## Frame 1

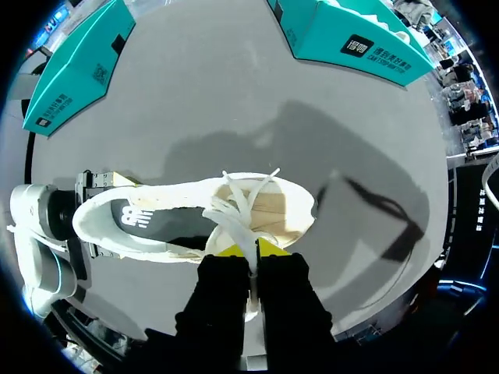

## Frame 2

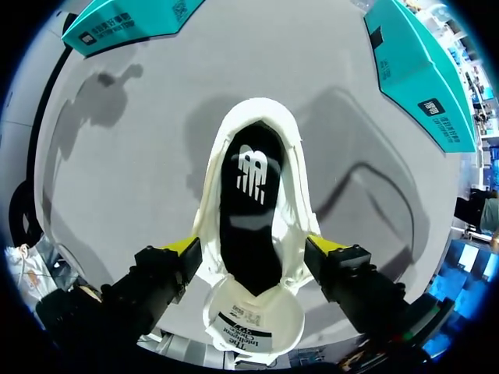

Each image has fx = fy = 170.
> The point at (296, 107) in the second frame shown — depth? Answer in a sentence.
It's roughly 0.208 m from the lens.
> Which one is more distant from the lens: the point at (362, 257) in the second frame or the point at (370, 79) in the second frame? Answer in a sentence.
The more distant is the point at (370, 79) in the second frame.
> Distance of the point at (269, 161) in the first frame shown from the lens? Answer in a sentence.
Its depth is about 0.228 m.
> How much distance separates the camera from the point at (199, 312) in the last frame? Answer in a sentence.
I'd estimate 0.218 m.
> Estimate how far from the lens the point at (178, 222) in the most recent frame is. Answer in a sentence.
The depth is 0.210 m.
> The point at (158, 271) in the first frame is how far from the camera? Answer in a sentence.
The camera is 0.211 m from the point at (158, 271) in the first frame.
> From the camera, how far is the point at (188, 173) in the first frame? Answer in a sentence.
It's 0.221 m away.
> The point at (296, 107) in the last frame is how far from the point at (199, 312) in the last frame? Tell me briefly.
Just about 0.377 m.
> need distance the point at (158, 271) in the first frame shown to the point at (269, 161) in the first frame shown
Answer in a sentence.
I get 0.251 m.
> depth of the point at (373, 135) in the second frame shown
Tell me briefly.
Looks like 0.213 m.
